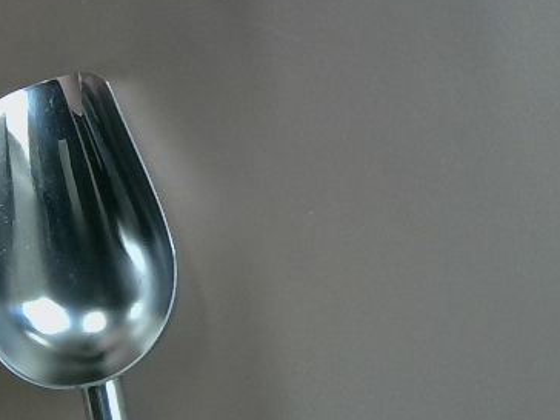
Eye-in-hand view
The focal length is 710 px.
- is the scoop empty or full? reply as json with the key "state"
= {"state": "empty"}
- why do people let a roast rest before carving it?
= resting helps the meat hold onto its juices when it's cut.
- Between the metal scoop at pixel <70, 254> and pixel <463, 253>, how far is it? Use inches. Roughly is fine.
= 7
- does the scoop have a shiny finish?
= yes, it's shiny
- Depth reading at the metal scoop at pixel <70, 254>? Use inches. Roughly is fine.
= 13
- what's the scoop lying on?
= a plain greyish surface
